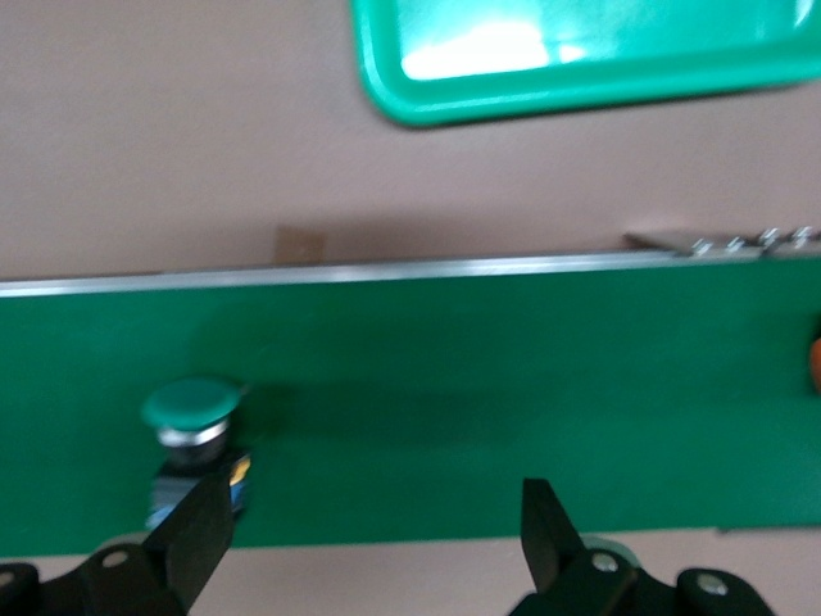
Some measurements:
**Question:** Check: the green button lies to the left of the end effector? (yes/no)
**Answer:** Yes.

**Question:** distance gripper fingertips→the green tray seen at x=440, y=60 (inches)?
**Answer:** 8in.

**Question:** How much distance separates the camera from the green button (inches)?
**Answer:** 9in.

